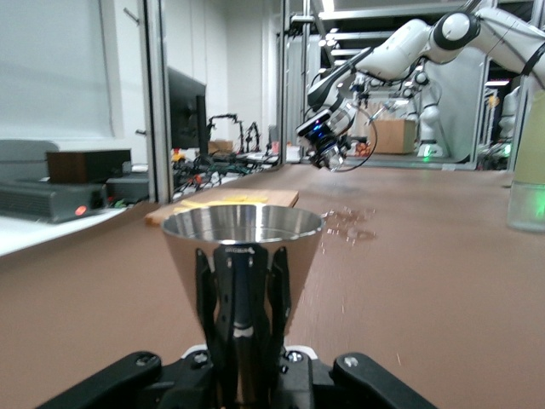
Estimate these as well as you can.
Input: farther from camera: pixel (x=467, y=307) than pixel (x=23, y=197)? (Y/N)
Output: N
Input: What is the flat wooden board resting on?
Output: The wooden board is resting on the brown tabletop.
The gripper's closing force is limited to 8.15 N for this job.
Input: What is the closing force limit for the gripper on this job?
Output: 8.15 N
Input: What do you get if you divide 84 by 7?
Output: Dividing 84 by 7 gives 12.
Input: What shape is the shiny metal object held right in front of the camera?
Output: It is a cone-like shape, wide at the open top and narrowing toward the bottom.
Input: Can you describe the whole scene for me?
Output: A black gripper holds a shiny metal cup above a brown table in what looks like a robotics lab. A white robot arm reaches in from the right, and a wooden board and a small wet patch are on the table. Behind them are metal frames, a monitor, more robot equipment and a cardboard box.
